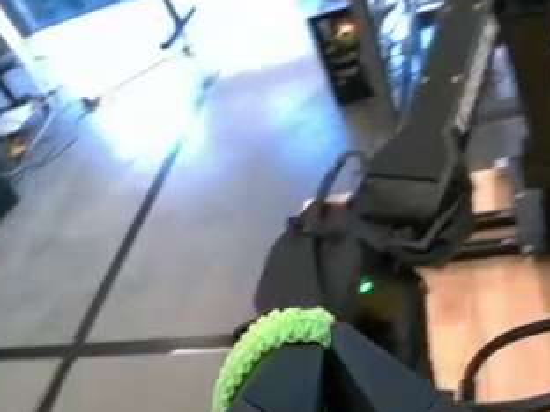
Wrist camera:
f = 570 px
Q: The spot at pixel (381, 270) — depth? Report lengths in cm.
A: 34.3
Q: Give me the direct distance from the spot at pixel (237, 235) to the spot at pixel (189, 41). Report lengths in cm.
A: 274.8
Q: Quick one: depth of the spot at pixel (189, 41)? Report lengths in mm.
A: 4790
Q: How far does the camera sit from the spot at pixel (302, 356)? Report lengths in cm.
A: 8.8
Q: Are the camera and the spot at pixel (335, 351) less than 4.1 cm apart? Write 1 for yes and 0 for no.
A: 0
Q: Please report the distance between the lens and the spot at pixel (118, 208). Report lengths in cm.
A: 311.7
